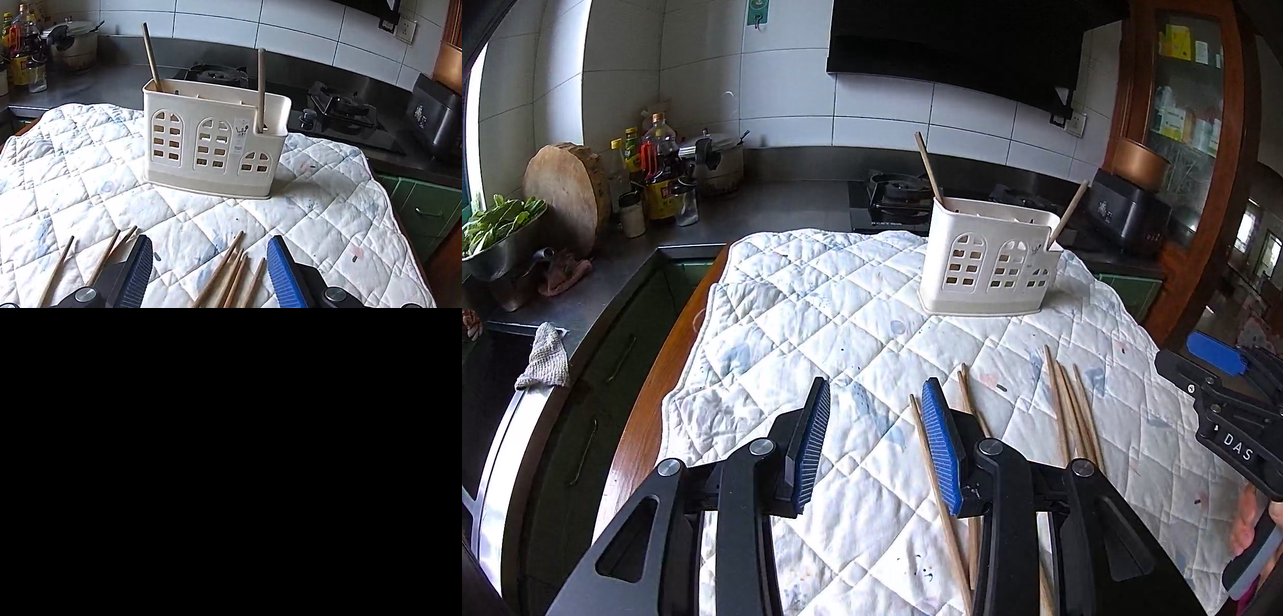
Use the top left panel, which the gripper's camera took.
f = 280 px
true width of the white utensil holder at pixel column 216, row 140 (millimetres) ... 189
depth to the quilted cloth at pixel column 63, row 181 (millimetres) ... 392
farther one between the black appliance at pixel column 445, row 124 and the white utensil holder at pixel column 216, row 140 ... black appliance
